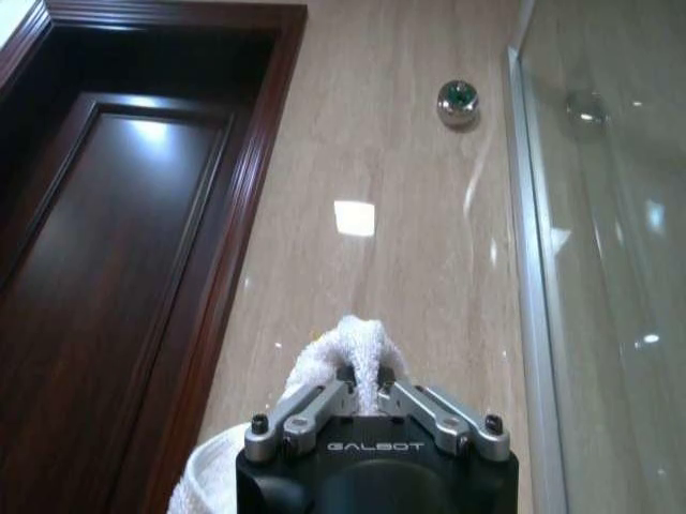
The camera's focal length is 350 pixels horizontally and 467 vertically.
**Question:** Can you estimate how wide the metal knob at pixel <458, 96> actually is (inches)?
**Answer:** 3.5 inches, roughly.

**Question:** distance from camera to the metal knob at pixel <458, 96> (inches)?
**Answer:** Roughly 30.0 inches.

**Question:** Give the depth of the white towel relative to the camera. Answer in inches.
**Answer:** Maybe 8.1 inches.

